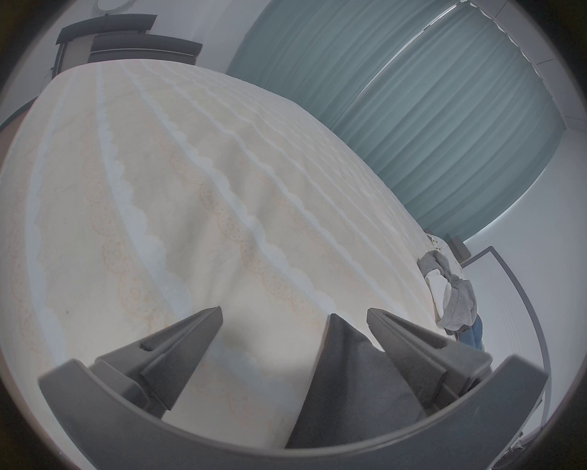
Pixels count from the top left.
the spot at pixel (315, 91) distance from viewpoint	46.4 in
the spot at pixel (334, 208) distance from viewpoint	9.3 in
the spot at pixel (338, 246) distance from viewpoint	7.3 in
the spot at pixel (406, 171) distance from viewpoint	45.6 in
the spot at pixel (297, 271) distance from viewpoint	5.1 in
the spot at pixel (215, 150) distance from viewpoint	6.2 in
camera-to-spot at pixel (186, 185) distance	4.4 in
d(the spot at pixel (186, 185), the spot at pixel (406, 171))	63.2 in
